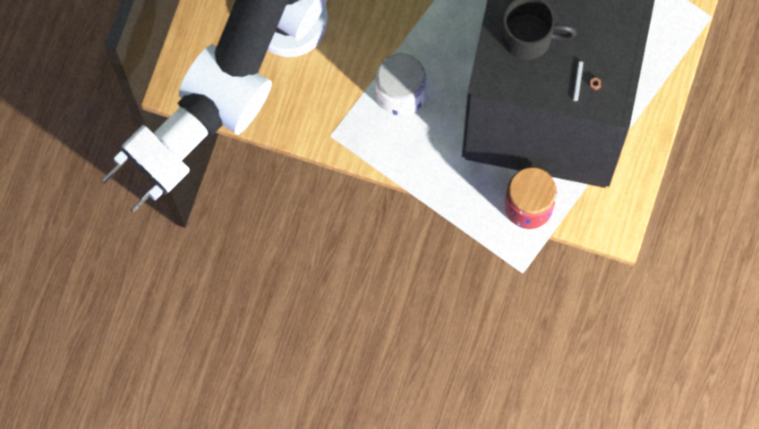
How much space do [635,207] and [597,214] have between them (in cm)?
6.6

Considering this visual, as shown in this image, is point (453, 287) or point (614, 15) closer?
point (614, 15)

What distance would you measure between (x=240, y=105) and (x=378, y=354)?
1306 mm

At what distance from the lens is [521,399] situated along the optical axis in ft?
16.94

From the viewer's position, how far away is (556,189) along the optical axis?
4.20 metres

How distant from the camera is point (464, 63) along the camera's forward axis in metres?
4.36

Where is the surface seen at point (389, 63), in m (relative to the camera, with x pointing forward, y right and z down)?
(4.245, 0.017, -0.258)

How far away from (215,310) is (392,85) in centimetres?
112.4

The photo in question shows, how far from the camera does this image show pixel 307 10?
4194 mm

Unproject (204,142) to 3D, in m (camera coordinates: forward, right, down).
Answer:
(5.147, -0.360, -0.148)

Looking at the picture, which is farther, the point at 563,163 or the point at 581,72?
the point at 563,163

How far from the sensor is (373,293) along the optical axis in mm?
5217

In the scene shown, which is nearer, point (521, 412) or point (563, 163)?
point (563, 163)

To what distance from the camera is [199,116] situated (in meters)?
3.99

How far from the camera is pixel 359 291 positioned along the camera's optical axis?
5219mm

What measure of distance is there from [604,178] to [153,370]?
1329mm

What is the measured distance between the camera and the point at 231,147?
5291mm
